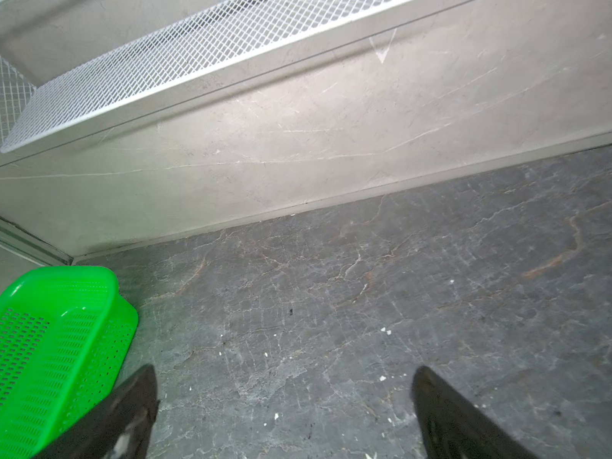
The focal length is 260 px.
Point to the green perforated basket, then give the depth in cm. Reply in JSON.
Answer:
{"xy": [25, 345], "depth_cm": 41.3}

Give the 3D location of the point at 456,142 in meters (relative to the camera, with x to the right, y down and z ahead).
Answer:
(0.238, -0.129, 0.432)

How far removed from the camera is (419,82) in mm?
349

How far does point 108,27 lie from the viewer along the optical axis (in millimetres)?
259

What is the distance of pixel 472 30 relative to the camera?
12.25 inches

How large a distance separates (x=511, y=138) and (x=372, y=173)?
216 millimetres

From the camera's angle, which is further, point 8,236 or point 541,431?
point 8,236

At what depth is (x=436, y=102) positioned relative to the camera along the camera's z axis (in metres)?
0.38

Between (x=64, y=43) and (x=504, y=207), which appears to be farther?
(x=504, y=207)

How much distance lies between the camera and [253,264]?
43.7 cm

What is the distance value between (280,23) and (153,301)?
1.451 feet

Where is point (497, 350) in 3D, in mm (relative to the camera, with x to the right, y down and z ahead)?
(215, 129, 308)

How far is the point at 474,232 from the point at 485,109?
16.6 centimetres

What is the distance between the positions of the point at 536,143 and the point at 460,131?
138mm

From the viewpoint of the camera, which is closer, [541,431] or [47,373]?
[541,431]

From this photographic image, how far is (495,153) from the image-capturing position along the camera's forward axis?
459 mm

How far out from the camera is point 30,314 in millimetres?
419

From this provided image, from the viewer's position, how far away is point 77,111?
225mm
